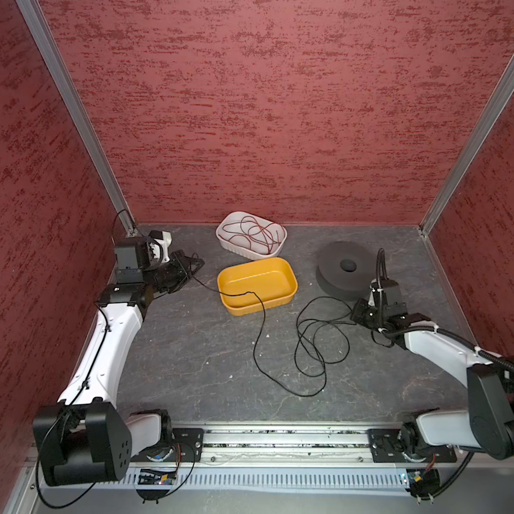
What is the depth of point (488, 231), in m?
0.935
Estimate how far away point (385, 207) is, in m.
1.200
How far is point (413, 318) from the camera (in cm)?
66.3
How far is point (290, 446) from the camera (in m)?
0.773
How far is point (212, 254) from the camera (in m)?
1.151
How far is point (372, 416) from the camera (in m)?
0.809
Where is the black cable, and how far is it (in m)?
(288, 392), 0.837 m
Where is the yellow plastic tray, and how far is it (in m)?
(273, 281), 1.068 m
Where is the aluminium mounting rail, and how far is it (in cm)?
(234, 443), 77.2 cm
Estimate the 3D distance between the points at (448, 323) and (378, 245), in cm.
35.6
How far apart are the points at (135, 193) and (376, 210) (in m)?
0.919
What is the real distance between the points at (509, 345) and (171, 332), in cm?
96.6
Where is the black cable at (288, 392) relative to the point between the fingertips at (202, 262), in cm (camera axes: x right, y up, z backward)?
22.6, -35.2, -3.6
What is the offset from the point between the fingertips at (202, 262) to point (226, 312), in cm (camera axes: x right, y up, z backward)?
3.9, -16.3, -18.7
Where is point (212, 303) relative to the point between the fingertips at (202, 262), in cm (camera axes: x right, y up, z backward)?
-1.2, -14.2, -22.0
